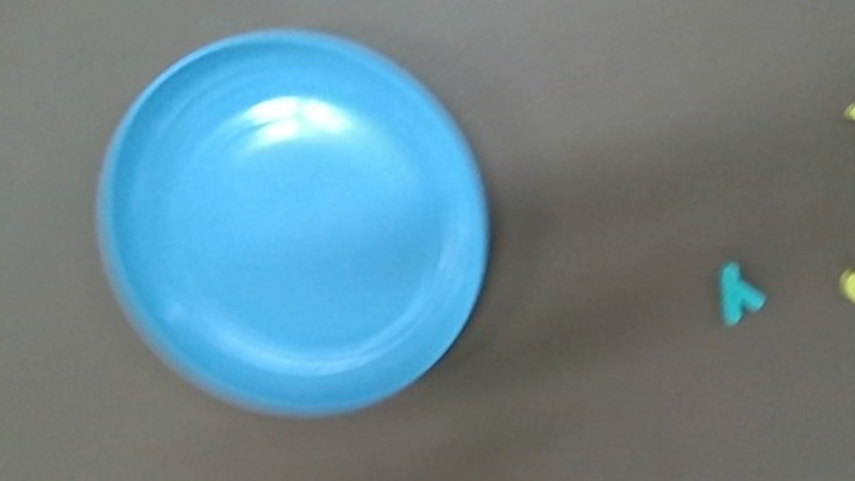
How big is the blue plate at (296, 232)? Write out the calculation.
Physical span ~ 19.8 cm
Edges: (99, 223), (487, 223)
Span in pixels = 487 - 99 = 388 px
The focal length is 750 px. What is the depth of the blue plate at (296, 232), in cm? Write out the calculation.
Distance = focal length * physical span / span in pixels = 750 * 19.8 / 388 = 38.3 cm
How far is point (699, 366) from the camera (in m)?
0.442
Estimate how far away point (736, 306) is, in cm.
42.7
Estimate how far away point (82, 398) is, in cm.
43.9
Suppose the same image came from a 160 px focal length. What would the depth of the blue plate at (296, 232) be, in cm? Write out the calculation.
Distance = focal length * physical span / span in pixels = 160 * 19.8 / 388 = 8.2 cm
